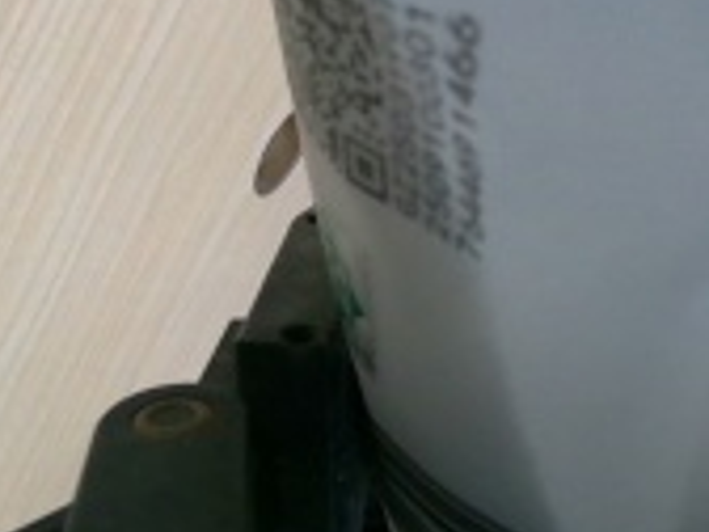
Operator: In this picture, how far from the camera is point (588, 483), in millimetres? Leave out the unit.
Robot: 71
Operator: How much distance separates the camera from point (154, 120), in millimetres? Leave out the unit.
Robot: 323
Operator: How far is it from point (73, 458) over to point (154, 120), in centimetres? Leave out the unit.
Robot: 16.9
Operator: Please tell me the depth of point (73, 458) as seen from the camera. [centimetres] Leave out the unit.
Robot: 41.5
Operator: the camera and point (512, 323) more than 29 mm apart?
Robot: Yes
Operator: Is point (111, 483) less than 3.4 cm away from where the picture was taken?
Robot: No
